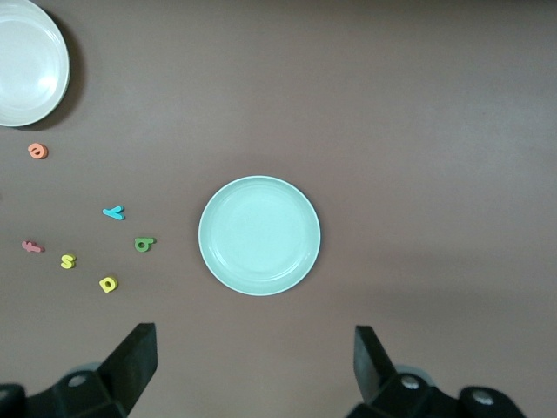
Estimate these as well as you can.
<question>how far away is the green plate from the camera in this shot
Write "absent" for anything that's not in the picture.</question>
<answer>566 millimetres</answer>
<question>The cream-white plate is how far from the camera? Write "absent" for anything that's not in the picture.</question>
<answer>544 millimetres</answer>
<question>So how far away from us is the surface at <412, 306> in this picture?</question>
<answer>575 millimetres</answer>
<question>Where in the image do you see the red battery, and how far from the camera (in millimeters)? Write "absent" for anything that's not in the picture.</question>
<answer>absent</answer>
